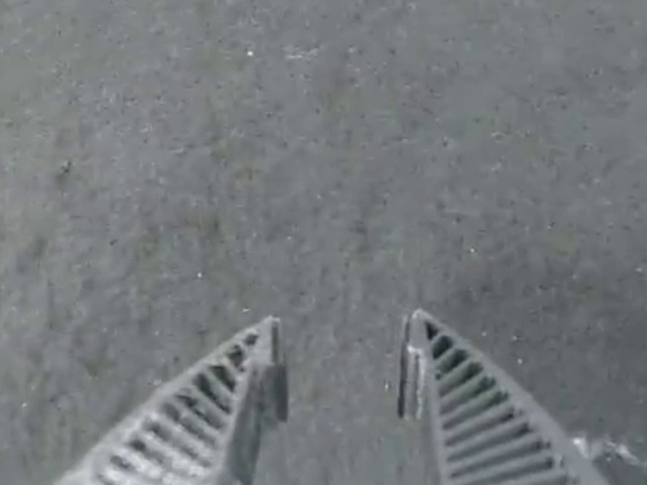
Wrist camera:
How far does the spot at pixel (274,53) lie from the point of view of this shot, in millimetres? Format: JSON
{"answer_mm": 206}
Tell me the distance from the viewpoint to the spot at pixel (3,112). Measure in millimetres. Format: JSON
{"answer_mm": 229}
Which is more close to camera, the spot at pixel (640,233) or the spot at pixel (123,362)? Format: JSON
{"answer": "spot at pixel (640,233)"}
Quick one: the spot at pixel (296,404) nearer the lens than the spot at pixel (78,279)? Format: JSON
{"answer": true}
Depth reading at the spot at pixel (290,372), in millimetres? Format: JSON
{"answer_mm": 175}
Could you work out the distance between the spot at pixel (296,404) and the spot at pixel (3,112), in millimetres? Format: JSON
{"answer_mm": 137}
